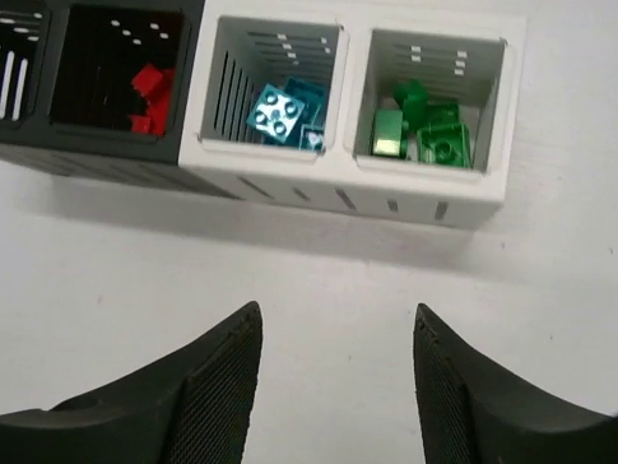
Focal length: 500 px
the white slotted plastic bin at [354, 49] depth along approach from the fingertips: 18.9 cm.
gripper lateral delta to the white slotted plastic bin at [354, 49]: Right 0.4 cm.
